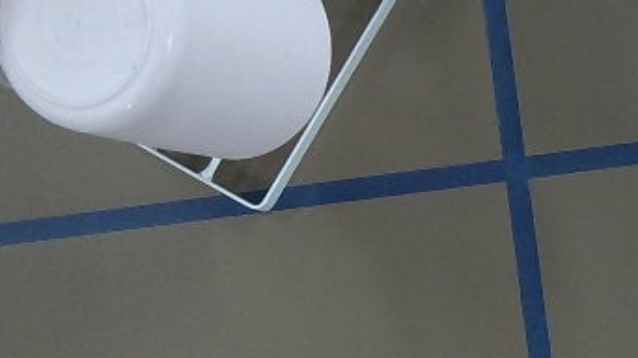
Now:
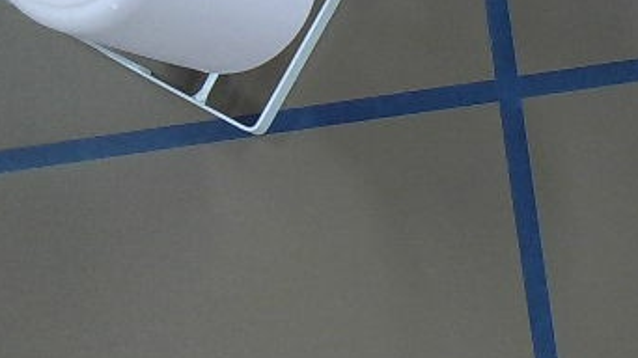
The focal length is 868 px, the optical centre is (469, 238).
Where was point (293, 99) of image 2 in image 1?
[299, 177]
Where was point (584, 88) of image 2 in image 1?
[591, 170]
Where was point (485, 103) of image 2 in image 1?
[492, 182]
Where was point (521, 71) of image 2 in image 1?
[528, 152]
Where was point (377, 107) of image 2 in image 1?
[384, 185]
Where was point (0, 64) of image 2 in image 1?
[10, 137]
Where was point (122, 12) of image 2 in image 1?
[134, 112]
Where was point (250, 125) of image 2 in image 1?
[256, 202]
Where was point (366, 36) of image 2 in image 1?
[374, 115]
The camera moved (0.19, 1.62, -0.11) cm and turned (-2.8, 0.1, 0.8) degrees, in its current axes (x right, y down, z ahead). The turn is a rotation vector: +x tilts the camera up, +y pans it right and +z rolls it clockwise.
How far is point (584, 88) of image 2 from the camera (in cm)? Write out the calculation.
Same point in image 1: (591, 170)
Lens distortion: small
Corrected for the turn = (591, 170) rotated by (2.8, -0.1, -0.8) degrees = (589, 125)
Parallax in y = 125 - 88 = 37 px
Pixels from centre = 125 - 238 = -113 px
Depth = (focal length × move down - pixels from centre × move ahead) / parallax = (868 × 1.62 - (-113) × (-0.11)) / 37 = (1406.16 - 12.43) / 37 = 1393.73 / 37 = 37.7 cm
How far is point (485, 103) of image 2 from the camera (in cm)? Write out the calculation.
Same point in image 1: (492, 182)
Lens distortion: small
Corrected for the turn = (492, 182) rotated by (2.8, -0.1, -0.8) degrees = (489, 139)
Parallax in y = 139 - 103 = 36 px
Pixels from centre = 139 - 238 = -99 px
Depth = (focal length × move down - pixels from centre × move ahead) / parallax = (868 × 1.62 - (-99) × (-0.11)) / 36 = (1406.16 - 10.89) / 36 = 1395.27 / 36 = 38.8 cm
